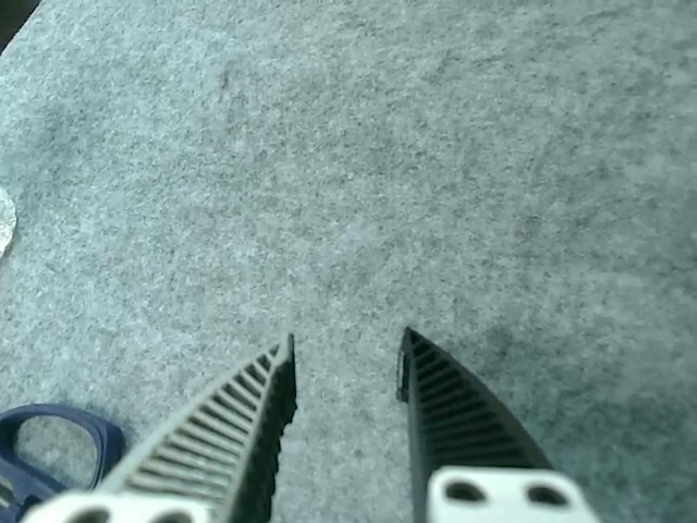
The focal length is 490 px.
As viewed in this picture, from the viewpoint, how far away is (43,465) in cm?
20.0

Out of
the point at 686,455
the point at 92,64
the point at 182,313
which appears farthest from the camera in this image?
the point at 92,64

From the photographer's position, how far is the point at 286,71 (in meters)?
0.227

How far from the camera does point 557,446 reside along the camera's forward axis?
0.478 ft

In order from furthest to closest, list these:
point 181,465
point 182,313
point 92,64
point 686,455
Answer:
point 92,64 → point 182,313 → point 686,455 → point 181,465

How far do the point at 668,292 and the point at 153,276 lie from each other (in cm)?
19.1

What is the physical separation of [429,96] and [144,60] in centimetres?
16.1

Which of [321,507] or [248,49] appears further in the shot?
[248,49]

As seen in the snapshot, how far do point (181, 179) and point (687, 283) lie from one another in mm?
199

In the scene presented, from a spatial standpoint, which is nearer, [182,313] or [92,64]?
[182,313]

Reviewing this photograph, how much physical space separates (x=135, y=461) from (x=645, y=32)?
20.5 centimetres

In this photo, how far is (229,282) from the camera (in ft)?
0.659

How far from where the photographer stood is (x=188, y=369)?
7.66 inches

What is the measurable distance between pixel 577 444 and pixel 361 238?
9.6 centimetres

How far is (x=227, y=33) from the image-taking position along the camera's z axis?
0.249 meters

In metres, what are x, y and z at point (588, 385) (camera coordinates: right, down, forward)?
(0.075, 0.038, 0.148)

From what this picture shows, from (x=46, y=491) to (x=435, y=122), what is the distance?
0.660 feet

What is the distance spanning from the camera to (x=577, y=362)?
0.151m

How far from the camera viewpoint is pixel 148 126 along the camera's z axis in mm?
248

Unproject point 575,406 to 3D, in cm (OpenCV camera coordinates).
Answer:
(7.1, 4.5, 14.8)

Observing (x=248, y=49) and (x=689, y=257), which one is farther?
(x=248, y=49)

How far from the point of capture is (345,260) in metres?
0.186

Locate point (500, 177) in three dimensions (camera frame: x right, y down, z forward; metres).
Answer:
(0.058, -0.028, 0.177)
